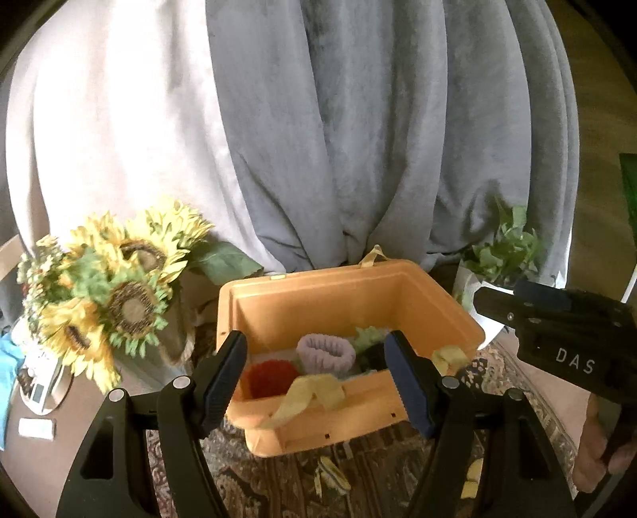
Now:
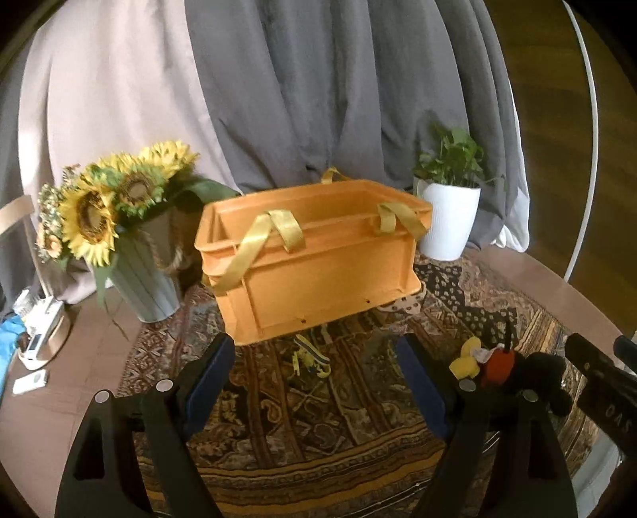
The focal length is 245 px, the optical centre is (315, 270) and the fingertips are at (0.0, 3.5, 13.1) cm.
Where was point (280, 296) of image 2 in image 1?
[306, 423]
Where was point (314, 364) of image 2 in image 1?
[335, 488]
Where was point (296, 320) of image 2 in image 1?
[319, 435]
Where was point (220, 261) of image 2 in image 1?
[250, 419]
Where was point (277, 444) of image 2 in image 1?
out of view
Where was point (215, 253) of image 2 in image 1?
[246, 415]
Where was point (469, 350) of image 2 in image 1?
[476, 474]
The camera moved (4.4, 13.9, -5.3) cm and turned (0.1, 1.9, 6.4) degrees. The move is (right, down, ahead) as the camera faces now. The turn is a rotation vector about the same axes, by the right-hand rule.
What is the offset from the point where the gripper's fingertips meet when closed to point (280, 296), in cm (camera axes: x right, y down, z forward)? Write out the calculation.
Match in image 1: (306, 423)
Lens distortion: too large to triangulate
Depth: about 28.2 cm
Right of the camera = (x - centre x) * depth / focal length = (280 - 315) * 28.2 / 245 = -4.0 cm
Down from the camera = (y - centre y) * depth / focal length = (296 - 270) * 28.2 / 245 = 3.0 cm
From the fingertips = (right, down, depth) - fingertips = (-4.0, 3.0, 28.2) - (0.0, 3.5, 13.1) = (-4.0, -0.5, 15.1) cm
Would closing now pinch that exact spot? no
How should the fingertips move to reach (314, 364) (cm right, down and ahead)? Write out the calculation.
Match in image 1: (335, 488)
Lens distortion: too large to triangulate
Depth: about 24.7 cm
Right of the camera: about -0.1 cm
Down from the camera: about 10.0 cm
From the fingertips = (right, down, depth) - fingertips = (-0.1, 10.0, 24.7) - (0.0, 3.5, 13.1) = (-0.1, 6.5, 11.6) cm
Would closing now pinch that exact spot? no
